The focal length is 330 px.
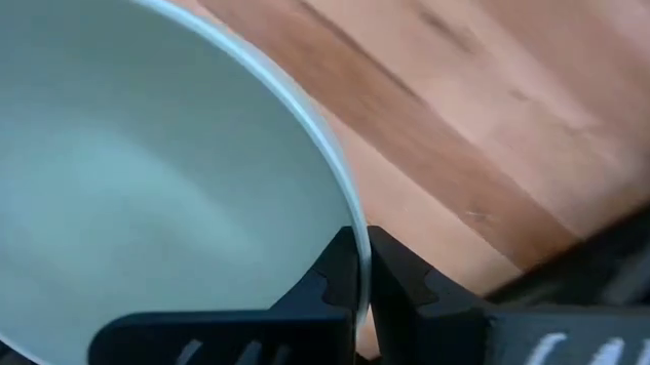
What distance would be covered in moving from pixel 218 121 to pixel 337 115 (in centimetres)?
12.4

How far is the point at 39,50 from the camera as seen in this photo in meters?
0.105

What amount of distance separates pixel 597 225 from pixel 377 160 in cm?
15.1

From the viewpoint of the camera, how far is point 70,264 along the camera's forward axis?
14.2cm

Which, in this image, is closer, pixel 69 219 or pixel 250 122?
pixel 250 122

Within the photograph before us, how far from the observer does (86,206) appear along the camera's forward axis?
136mm

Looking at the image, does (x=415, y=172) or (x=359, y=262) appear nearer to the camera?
(x=359, y=262)

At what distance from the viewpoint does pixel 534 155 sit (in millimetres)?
203

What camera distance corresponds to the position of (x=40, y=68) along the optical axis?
10.9 centimetres

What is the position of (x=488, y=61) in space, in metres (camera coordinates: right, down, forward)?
(0.092, -0.069, 0.185)

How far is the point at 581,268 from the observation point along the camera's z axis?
0.213 meters

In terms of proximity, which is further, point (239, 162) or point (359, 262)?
point (239, 162)

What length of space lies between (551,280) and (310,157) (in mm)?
218

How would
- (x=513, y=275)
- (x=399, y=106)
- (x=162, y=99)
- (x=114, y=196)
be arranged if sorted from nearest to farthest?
(x=162, y=99) < (x=114, y=196) < (x=399, y=106) < (x=513, y=275)

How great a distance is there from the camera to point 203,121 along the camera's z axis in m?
0.112

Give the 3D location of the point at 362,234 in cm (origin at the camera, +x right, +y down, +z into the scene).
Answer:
(1.0, 1.4, 8.9)

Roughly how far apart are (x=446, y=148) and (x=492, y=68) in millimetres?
54

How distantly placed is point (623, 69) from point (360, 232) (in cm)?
18.4

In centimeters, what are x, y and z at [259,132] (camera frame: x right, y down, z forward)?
(-2.1, -1.6, 10.7)

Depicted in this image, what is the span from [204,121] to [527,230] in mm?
223

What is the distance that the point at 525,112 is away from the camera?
0.633 ft

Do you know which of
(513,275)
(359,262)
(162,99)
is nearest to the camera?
(359,262)

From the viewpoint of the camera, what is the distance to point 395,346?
0.071 meters
